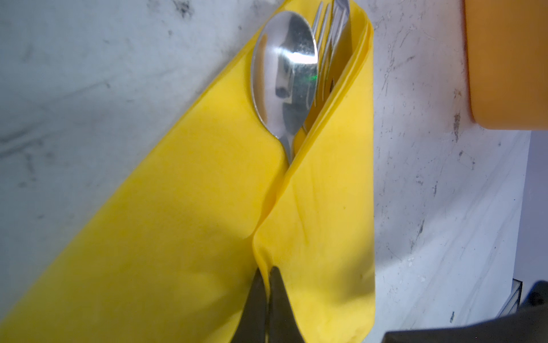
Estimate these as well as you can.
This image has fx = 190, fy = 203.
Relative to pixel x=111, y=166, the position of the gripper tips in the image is lower.
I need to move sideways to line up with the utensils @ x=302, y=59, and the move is 0.016 metres right.
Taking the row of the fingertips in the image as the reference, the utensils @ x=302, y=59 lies above it.
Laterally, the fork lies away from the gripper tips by 0.031 metres right.
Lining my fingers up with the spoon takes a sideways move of 0.008 metres right.
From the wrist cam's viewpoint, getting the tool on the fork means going up.
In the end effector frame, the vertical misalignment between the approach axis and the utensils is 0.090 metres up.
